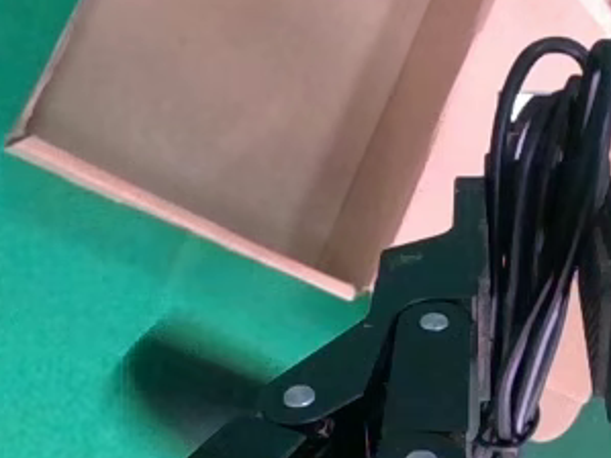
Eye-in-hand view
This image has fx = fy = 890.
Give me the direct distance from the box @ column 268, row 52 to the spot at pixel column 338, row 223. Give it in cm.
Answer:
They're about 9.8 cm apart.
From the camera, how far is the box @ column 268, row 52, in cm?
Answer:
The camera is 47.3 cm from the box @ column 268, row 52.
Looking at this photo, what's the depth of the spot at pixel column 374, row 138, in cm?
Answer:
49.4 cm or so.
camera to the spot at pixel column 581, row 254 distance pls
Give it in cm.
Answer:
Roughly 13.9 cm.
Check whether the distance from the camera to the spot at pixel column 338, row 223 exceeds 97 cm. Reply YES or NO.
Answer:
NO.
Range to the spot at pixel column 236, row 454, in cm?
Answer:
The spot at pixel column 236, row 454 sits about 9.4 cm away.
